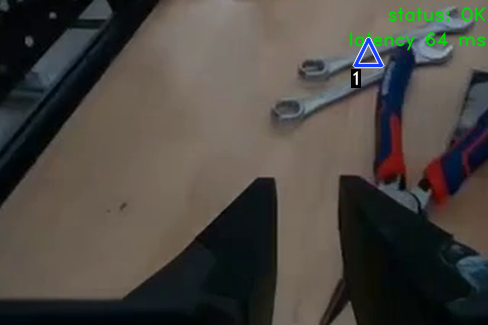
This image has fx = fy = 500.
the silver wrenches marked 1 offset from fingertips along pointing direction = 0.267 m.
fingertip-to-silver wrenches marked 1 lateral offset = Right by 0.070 m.
